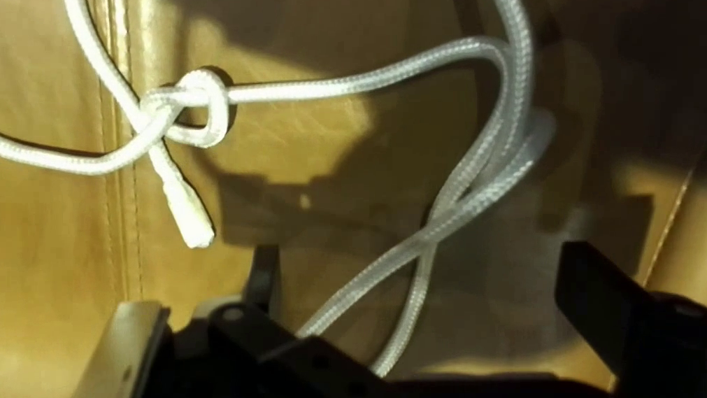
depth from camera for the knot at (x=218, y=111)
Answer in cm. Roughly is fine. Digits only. 17
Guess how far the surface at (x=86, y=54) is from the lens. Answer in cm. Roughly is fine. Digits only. 17
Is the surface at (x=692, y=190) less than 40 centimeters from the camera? yes
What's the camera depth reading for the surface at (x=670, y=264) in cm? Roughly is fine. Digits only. 19
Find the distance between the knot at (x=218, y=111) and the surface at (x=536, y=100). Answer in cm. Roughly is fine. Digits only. 11
